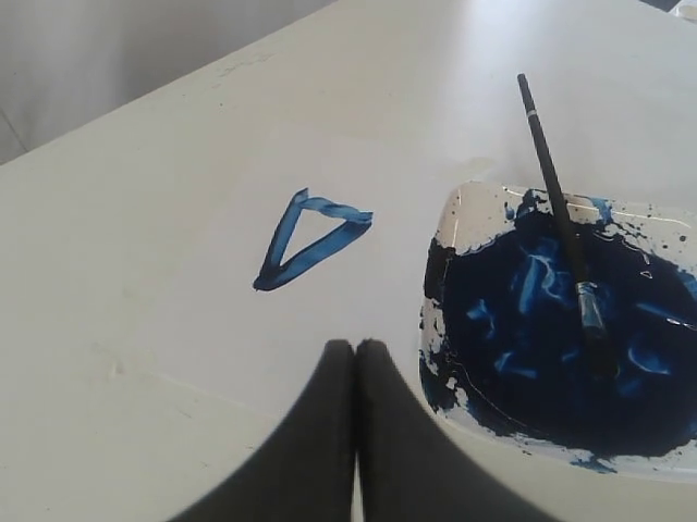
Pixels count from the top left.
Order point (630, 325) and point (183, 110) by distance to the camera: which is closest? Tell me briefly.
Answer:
Point (630, 325) is the nearer one.
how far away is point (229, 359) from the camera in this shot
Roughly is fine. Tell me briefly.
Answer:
Estimated at 41 cm.
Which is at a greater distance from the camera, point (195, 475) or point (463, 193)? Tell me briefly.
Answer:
Point (463, 193) is further.
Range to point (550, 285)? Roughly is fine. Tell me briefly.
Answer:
Roughly 44 cm.
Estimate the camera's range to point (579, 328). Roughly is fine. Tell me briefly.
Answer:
About 41 cm.
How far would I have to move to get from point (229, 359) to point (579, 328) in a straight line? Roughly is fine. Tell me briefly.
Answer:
Somewhere around 27 cm.
